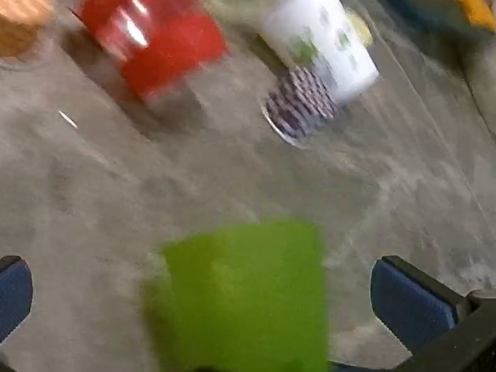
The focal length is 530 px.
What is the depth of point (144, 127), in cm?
28.7
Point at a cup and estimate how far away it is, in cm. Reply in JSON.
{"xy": [307, 29], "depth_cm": 35.7}
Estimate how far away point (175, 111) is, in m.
0.306
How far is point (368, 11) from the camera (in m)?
0.571
